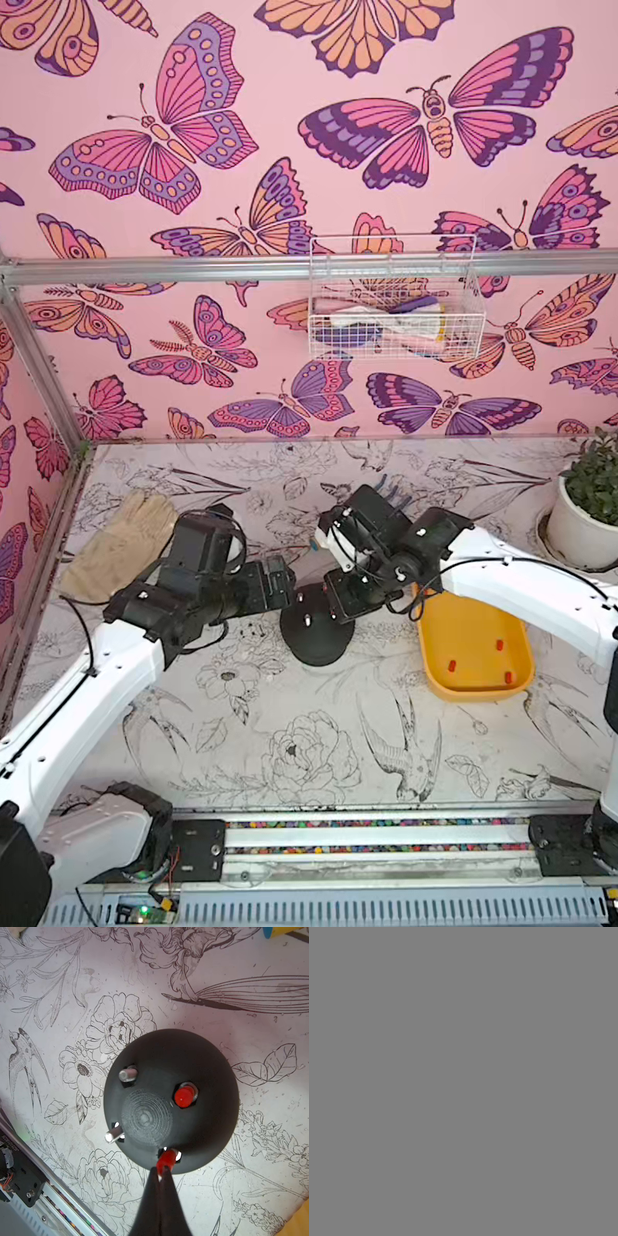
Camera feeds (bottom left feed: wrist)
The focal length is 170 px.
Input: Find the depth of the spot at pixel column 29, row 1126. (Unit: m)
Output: Depth: 0.327 metres.
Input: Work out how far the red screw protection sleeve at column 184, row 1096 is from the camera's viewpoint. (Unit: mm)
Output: About 94 millimetres.
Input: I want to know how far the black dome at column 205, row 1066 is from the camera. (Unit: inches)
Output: Close to 4.5 inches.
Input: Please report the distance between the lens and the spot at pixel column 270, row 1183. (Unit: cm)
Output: That's 19.6 centimetres.
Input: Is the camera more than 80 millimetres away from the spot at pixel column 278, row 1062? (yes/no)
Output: Yes.
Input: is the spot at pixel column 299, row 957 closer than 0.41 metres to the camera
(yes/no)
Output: Yes.
